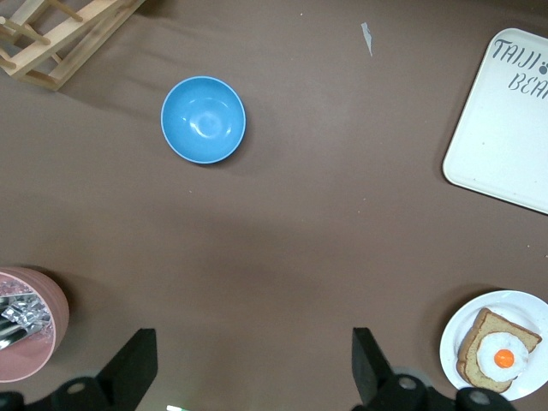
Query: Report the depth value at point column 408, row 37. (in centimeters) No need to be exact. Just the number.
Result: 54
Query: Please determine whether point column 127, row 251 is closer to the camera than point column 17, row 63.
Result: nope
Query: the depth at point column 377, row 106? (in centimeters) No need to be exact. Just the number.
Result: 56
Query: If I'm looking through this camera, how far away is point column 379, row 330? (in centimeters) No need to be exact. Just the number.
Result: 62
